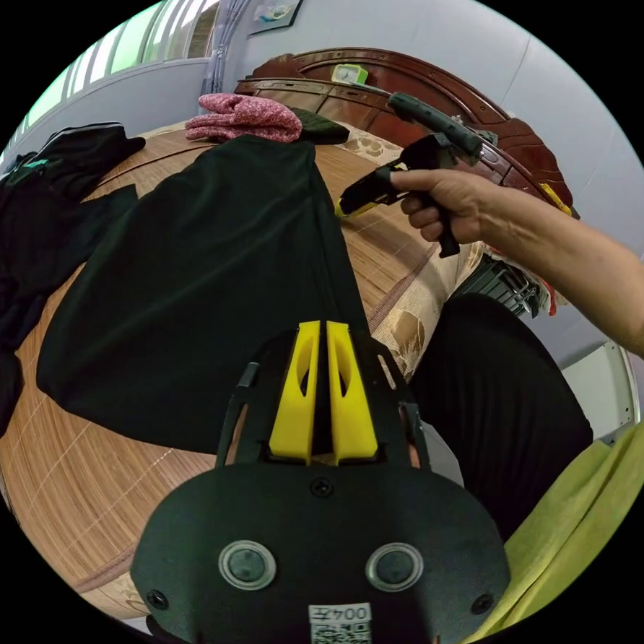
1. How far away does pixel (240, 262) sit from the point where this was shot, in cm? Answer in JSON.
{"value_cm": 23.7}
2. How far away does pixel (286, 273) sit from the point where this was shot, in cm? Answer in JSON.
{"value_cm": 24.0}
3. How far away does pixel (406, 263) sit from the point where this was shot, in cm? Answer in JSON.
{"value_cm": 34.9}
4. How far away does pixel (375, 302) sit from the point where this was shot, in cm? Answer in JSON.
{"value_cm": 27.7}
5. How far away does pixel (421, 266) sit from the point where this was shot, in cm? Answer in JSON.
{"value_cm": 35.7}
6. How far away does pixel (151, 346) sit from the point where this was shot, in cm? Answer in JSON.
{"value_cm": 16.1}
